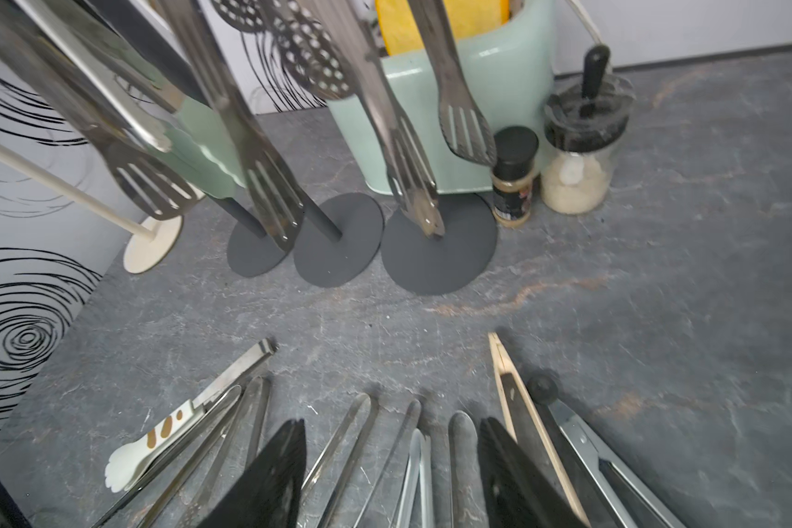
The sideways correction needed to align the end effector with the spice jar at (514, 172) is 10.7 cm to the right.
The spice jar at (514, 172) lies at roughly 27.1 cm from the camera.
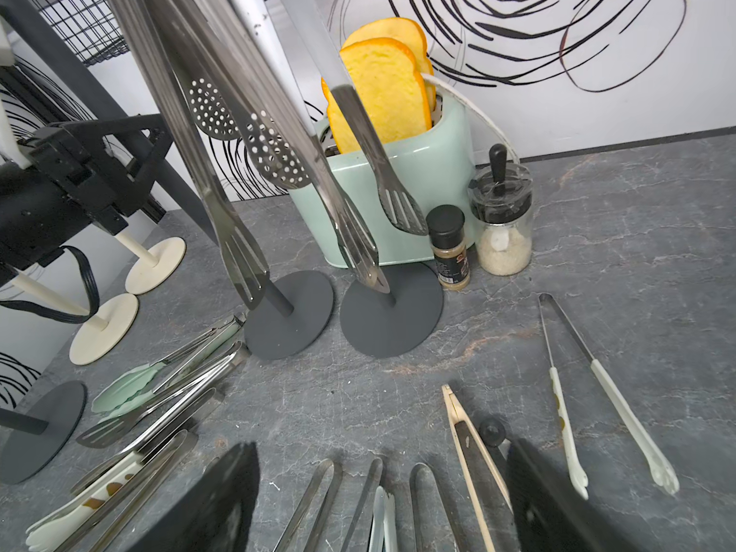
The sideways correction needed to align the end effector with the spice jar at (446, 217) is 6.5 cm to the right.
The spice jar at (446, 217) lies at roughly 33.3 cm from the camera.
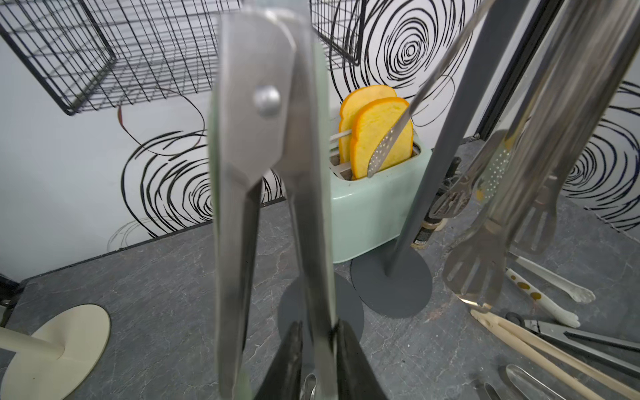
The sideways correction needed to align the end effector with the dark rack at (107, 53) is 25.8 cm to the left.
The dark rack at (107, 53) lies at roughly 27.4 cm from the camera.
